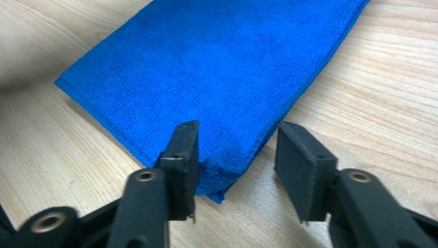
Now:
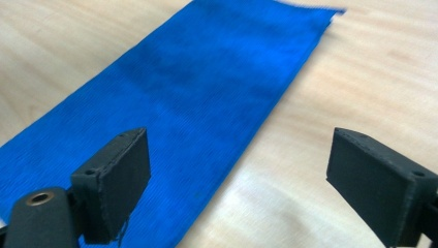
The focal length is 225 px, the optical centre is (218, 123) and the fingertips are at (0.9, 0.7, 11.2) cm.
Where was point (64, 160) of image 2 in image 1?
[145, 69]
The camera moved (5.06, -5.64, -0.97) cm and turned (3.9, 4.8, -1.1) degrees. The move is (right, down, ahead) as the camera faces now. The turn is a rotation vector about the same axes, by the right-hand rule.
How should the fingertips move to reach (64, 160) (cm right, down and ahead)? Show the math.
In image 1: (145, 69)
Lens distortion: small
With the camera's turn undone = (145, 69) rotated by (-3.9, -4.8, 1.1) degrees = (126, 82)
Parallax in y = 82 - 160 = -78 px
Pixels from centre = 82 - 123 = -41 px
Depth = (focal length · move down - pixels from centre · move ahead) / parallax = (225 · (-5.64) - (-41) · (-0.97)) / (-78) = (-1269 - 39.77) / (-78) = -1308.77 / (-78) = 16.8 cm
Right of the camera = (x - centre x) · depth / focal length = (64 - 218) · 16.8 / 225 = -11.5 cm
Down from the camera = (y - centre y) · depth / focal length = (160 - 123) · 16.8 / 225 = 2.8 cm
From the fingertips = (right, down, depth) - fingertips = (-11.5, 2.8, 16.8) - (0.9, 0.7, 11.2) = (-12.4, 2.1, 5.6) cm
Between the fingers? no
